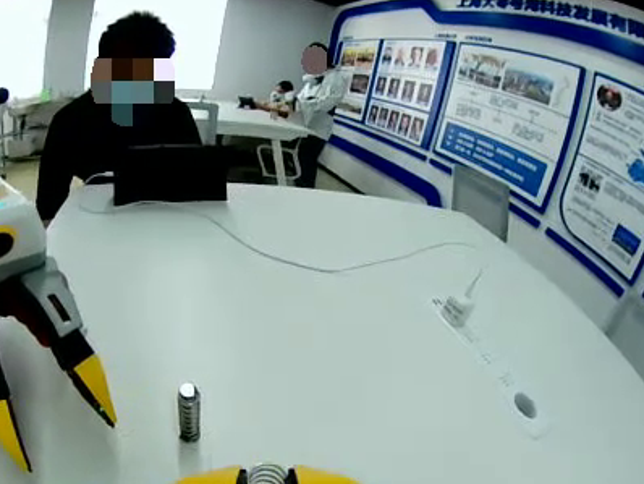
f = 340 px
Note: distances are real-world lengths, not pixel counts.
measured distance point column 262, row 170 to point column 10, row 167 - 3.5m
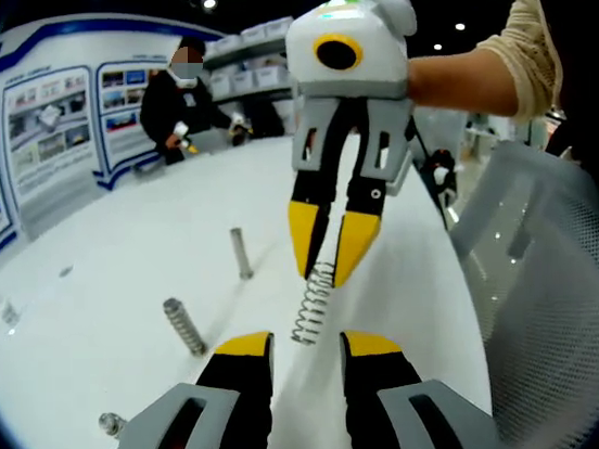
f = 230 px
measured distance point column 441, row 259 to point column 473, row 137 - 4.7m
